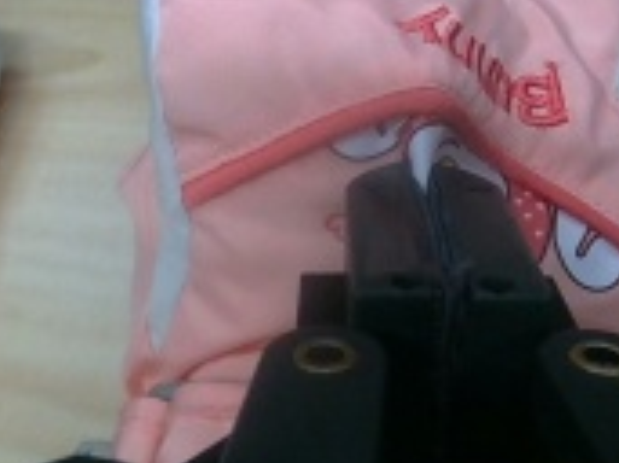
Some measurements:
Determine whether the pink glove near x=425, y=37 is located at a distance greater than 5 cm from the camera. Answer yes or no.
yes
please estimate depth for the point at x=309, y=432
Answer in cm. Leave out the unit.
6.3
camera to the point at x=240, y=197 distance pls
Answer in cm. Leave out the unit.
11.9
